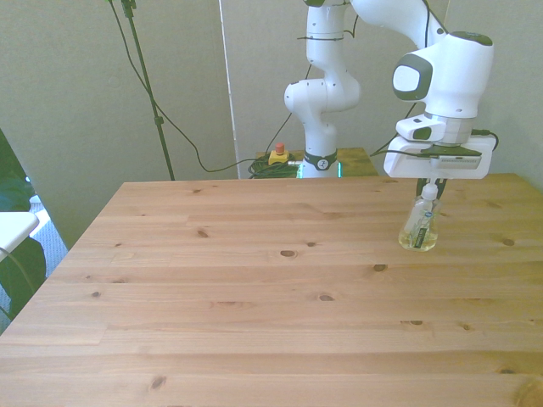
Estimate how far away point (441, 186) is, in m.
0.672
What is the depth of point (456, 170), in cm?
64.9
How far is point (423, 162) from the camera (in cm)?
64.2
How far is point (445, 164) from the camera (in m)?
0.644
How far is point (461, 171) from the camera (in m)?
0.650
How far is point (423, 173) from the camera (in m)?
0.651
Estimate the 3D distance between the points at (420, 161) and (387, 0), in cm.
34.7
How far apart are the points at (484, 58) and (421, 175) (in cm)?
21.7
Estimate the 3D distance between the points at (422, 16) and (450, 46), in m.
0.207
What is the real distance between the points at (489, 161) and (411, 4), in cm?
36.2
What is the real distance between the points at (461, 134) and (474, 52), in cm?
13.2
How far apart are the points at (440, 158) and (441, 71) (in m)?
0.157
